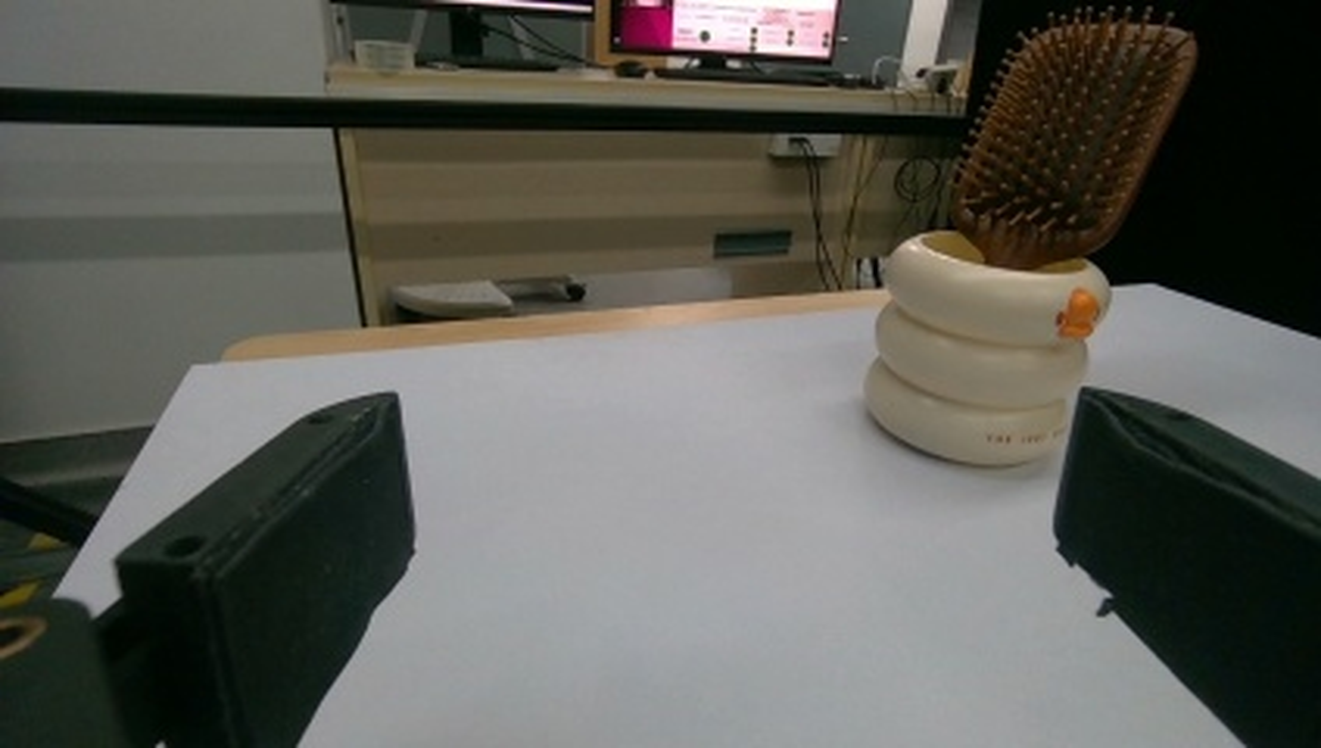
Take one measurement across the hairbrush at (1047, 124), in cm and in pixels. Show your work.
Actual size ≈ 8.3 cm
Edges: (989, 97), (1144, 170)
Apparent size = √((1144 − 989)² + (170 − 97)²) = 171 px
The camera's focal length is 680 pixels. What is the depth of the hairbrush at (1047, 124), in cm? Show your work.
Distance from the camera = focal length × actual size ÷ apparent size = 680 × 8.3 ÷ 171 = 33.0 cm
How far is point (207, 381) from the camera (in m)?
0.374
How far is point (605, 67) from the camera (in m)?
1.686
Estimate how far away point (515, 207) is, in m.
1.433
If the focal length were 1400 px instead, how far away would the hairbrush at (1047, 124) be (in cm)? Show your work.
Distance from the camera = focal length × actual size ÷ apparent size = 1400 × 8.3 ÷ 171 = 68.0 cm
